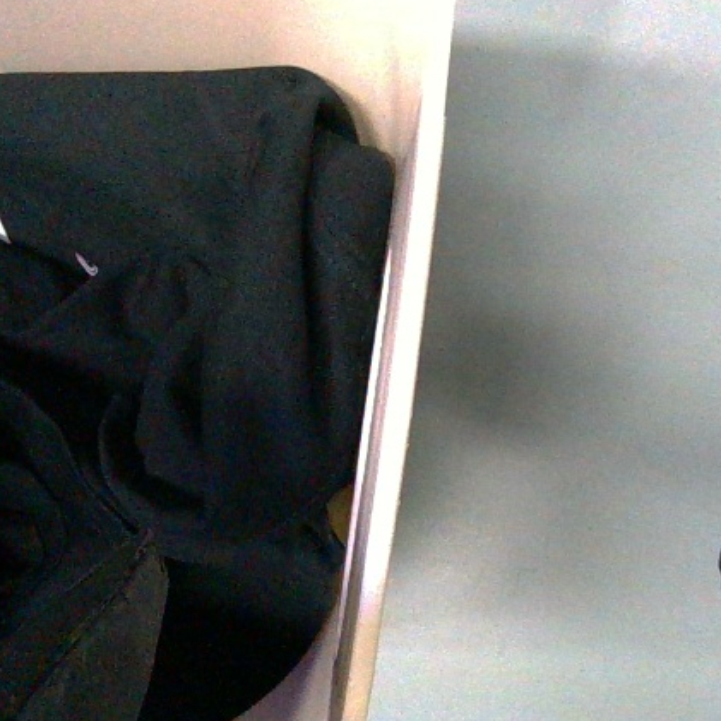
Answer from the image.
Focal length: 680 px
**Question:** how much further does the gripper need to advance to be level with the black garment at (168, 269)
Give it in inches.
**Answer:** around 7.1 inches

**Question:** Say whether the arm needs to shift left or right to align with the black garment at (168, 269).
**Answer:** left

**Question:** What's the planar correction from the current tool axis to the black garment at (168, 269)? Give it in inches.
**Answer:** left 3.5 inches, down 0.9 inches

